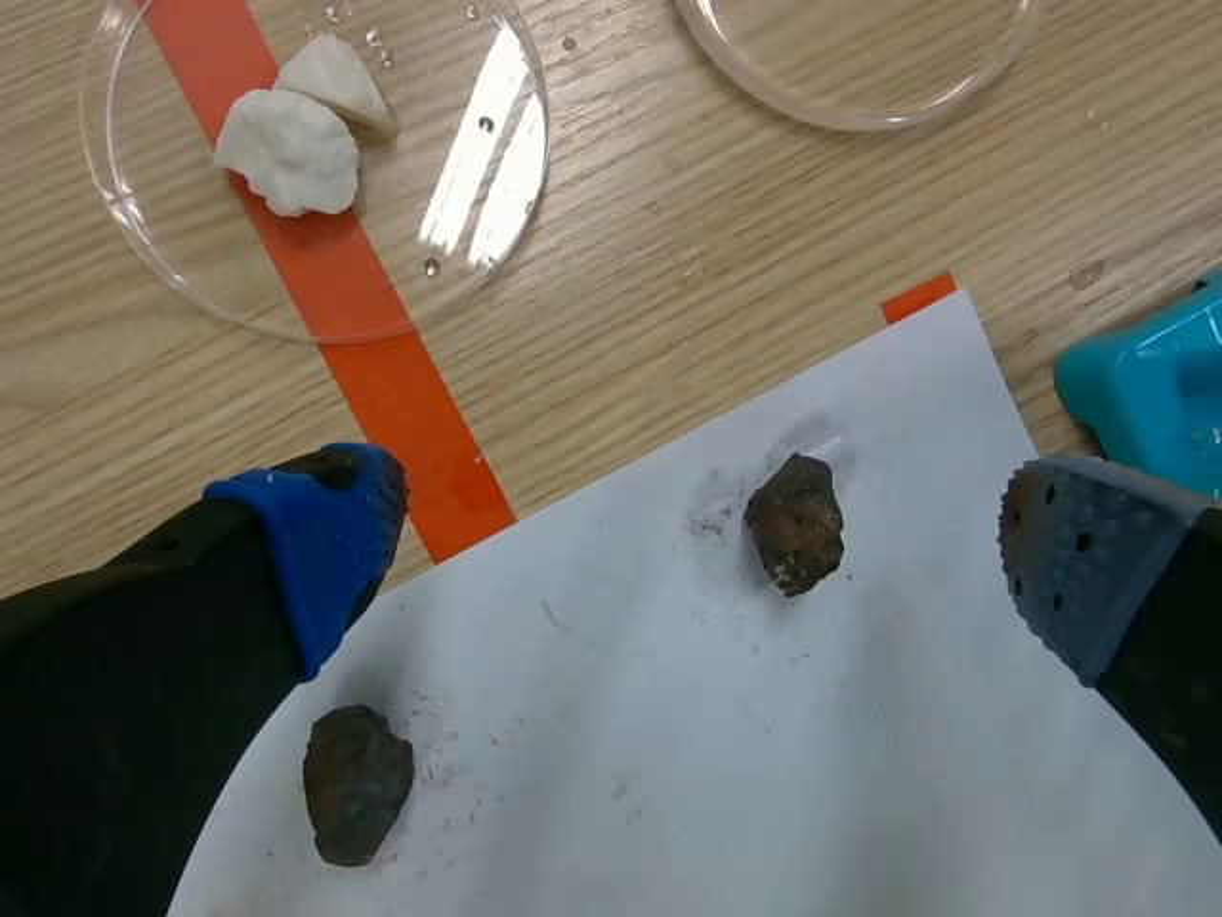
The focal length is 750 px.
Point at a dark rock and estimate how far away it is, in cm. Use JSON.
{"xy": [793, 520], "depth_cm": 15.2}
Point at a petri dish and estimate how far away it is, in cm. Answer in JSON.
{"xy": [191, 249], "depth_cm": 15.6}
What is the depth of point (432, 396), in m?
0.16
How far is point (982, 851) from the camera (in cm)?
17.4
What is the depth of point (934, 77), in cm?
17.6
